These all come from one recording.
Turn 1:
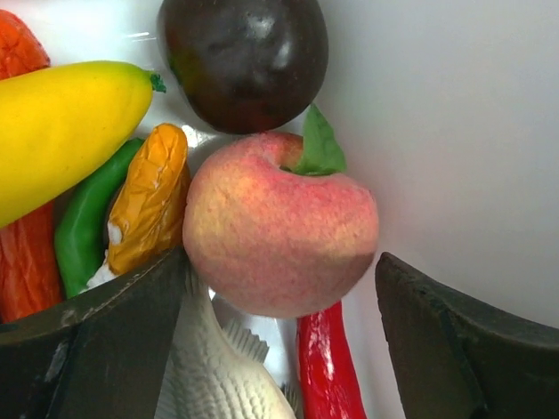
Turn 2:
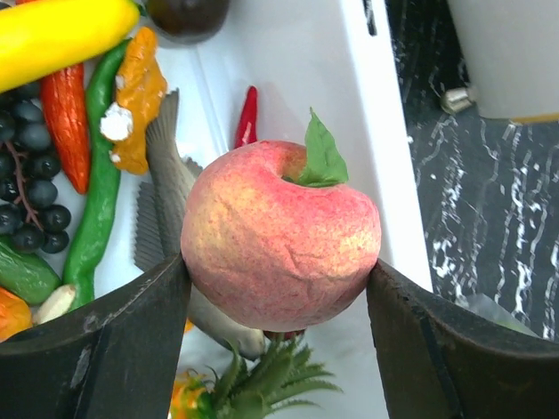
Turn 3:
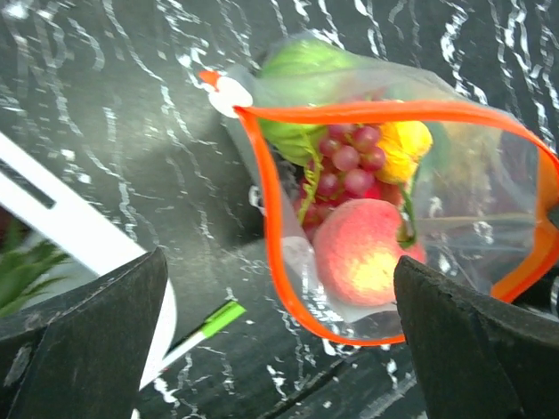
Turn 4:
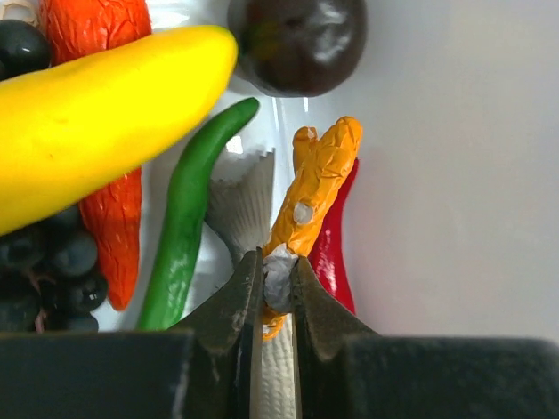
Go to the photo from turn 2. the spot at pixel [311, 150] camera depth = 13 centimeters.
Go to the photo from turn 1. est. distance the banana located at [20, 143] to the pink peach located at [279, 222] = 7 centimeters.
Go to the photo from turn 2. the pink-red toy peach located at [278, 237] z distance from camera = 11 centimeters.
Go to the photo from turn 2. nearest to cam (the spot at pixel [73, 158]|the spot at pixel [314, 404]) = The spot at pixel [73, 158].
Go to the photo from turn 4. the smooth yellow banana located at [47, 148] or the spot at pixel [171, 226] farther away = The spot at pixel [171, 226].
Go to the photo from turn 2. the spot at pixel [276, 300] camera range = 12 centimeters.
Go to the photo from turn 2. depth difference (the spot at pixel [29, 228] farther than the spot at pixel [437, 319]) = 16 centimeters.
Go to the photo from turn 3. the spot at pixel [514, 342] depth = 7 centimeters.
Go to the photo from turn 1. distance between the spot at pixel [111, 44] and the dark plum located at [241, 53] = 6 centimeters.
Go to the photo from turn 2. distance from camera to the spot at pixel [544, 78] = 25 centimeters.
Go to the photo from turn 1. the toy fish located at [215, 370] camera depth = 17 centimeters.
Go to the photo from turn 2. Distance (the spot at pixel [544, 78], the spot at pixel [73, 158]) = 32 centimeters.
